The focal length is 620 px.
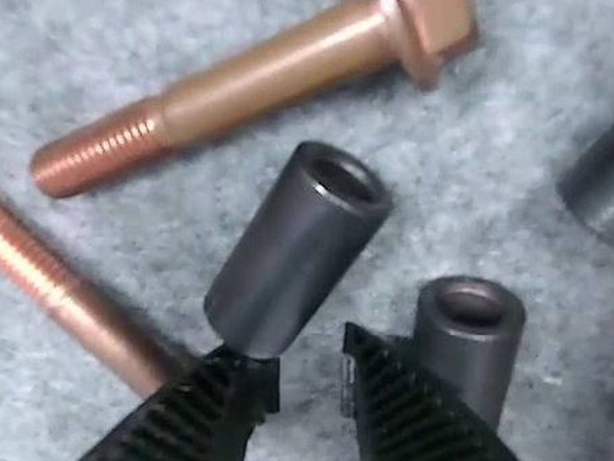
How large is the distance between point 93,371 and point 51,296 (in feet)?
0.088

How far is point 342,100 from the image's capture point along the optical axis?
99 millimetres

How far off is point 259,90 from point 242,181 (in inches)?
0.93

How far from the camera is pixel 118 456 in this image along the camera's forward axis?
3.67 inches

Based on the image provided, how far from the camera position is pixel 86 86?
0.343 ft

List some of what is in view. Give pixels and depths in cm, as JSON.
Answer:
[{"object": "tilted sleeve", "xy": [298, 249], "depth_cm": 9.3}, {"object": "long bolt", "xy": [256, 86], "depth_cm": 8.8}, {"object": "upright sleeve", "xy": [466, 330], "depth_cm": 9.7}]

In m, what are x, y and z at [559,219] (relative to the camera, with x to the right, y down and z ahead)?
(0.042, -0.002, 0.103)

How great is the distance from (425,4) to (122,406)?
10.9cm

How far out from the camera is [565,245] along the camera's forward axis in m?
0.105

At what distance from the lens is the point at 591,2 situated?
87mm

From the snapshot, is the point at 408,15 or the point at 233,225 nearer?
the point at 408,15

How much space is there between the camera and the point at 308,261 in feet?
0.306

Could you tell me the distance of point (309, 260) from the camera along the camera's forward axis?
0.093 m

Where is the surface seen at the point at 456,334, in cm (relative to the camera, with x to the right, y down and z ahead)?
(2.3, 1.6, 9.7)

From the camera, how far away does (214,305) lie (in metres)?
0.104

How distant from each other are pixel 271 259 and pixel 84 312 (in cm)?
4.5

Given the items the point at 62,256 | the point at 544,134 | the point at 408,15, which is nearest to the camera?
the point at 408,15

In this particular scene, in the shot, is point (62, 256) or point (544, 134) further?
point (62, 256)
